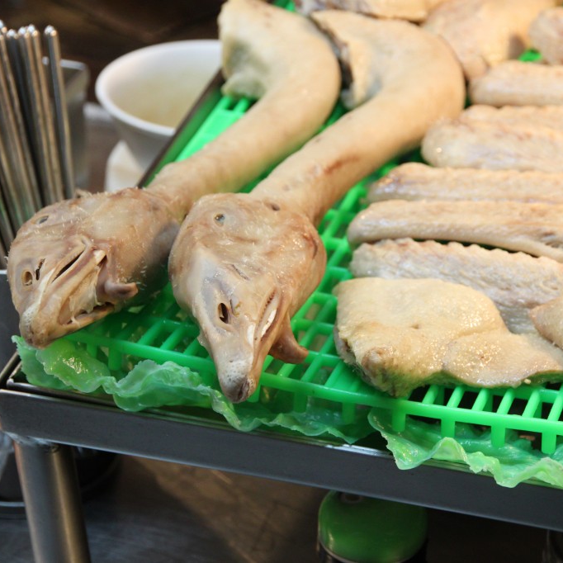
Looking at the cooked goose head at (245, 281) and the white ceramic bowl at (155, 91), the one further back is the white ceramic bowl.
The z-distance from the camera to the cooked meat slice at (497, 274) is 0.89 metres.
From where the picture was taken, the spot at (288, 284) is about 0.84 metres away.
Along the camera's viewing axis, the spot at (321, 458) is 0.82 metres out.
The spot at (513, 224) is at a depth of 0.92 metres.
Seen from the camera, the spot at (39, 83) lies at a depth of 0.97 metres.
The estimated distance from the spot at (513, 224) to the cooked meat slice at (497, 274) is 0.04 metres.
